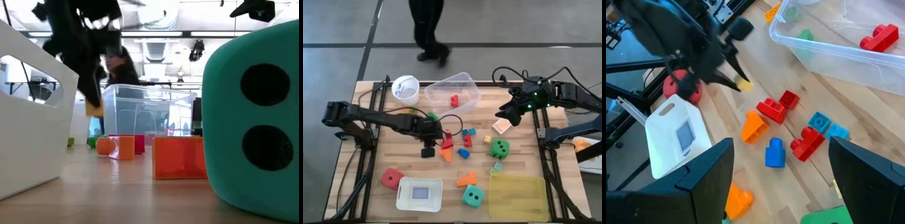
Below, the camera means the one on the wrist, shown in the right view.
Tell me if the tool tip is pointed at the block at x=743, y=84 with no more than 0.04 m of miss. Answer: no
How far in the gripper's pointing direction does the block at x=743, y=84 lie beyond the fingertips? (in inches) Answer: 13.3
